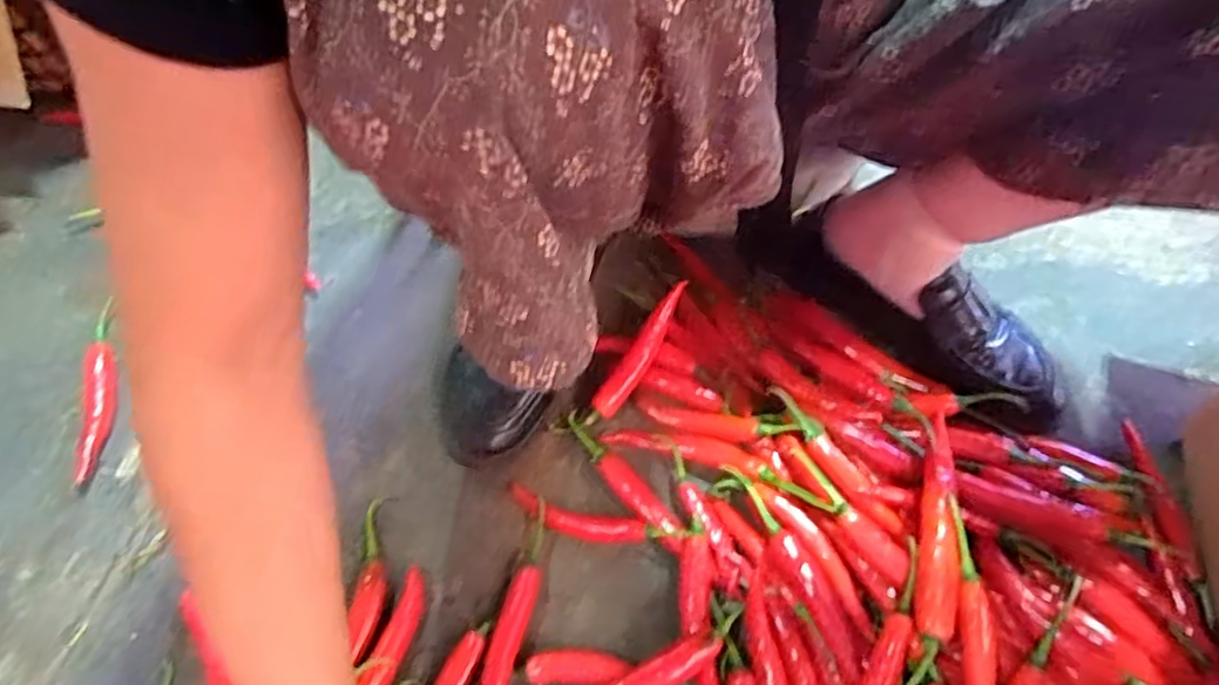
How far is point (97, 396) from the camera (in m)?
0.582
